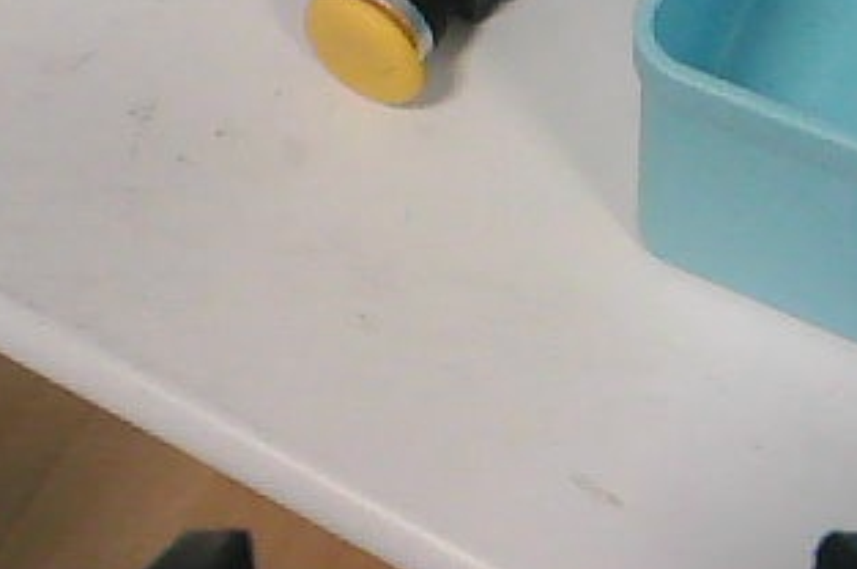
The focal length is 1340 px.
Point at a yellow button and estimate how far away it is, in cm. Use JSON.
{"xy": [362, 42], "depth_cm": 36.7}
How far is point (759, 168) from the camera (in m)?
0.30
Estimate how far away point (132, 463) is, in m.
1.15
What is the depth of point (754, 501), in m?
0.35
